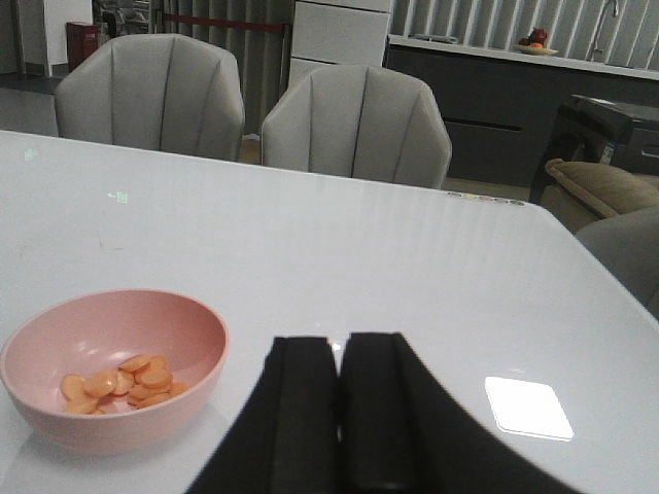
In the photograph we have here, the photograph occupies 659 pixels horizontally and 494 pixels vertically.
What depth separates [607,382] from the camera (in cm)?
45.9

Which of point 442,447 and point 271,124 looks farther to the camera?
point 271,124

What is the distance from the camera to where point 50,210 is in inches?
25.26

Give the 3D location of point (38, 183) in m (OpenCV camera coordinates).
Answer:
(-0.405, -0.073, 0.720)

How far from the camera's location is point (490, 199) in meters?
0.911

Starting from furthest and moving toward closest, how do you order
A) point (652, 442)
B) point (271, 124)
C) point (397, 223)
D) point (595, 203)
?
point (595, 203)
point (271, 124)
point (397, 223)
point (652, 442)

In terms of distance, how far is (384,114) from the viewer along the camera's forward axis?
51.32 inches

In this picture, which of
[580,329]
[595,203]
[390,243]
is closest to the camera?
[580,329]

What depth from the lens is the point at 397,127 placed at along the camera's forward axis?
4.240ft

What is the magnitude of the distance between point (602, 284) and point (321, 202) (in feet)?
1.324

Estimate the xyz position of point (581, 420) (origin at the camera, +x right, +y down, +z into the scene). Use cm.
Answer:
(20.2, 14.7, 40.6)

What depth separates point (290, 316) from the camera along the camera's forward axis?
488 millimetres

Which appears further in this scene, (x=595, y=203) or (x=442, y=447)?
(x=595, y=203)

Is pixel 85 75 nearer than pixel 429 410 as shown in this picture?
No

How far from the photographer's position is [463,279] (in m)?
0.609

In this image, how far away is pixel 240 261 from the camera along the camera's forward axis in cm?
57.9

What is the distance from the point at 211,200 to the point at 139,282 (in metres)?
0.252

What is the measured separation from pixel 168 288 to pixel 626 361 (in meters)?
0.453

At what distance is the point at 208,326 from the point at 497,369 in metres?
0.257

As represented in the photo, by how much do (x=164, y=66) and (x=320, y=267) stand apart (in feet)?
3.289

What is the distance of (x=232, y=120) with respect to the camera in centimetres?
126.0

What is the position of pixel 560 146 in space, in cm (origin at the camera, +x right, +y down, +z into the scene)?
(90.3, -34.2, 197.0)
